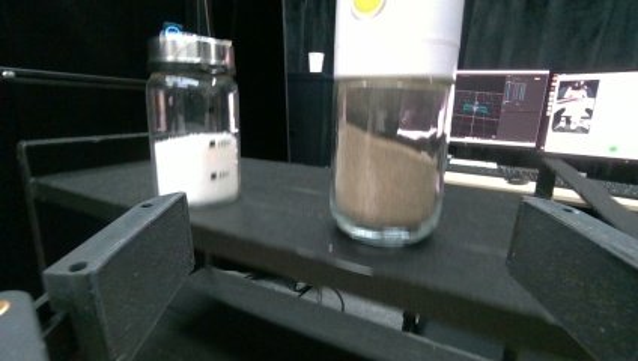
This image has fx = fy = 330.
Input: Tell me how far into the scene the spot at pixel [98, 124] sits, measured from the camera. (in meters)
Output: 1.14 m
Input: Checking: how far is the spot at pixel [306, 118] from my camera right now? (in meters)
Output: 1.68 m
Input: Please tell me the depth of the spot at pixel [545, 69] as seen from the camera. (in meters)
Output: 1.67 m
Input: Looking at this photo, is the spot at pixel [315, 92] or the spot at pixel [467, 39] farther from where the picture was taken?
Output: The spot at pixel [467, 39]
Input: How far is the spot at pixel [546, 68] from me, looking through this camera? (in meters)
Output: 1.68 m
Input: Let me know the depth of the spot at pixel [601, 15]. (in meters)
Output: 1.66 m
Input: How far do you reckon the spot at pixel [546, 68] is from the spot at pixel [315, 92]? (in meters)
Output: 1.21 m
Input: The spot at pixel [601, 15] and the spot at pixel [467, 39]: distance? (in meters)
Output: 0.62 m
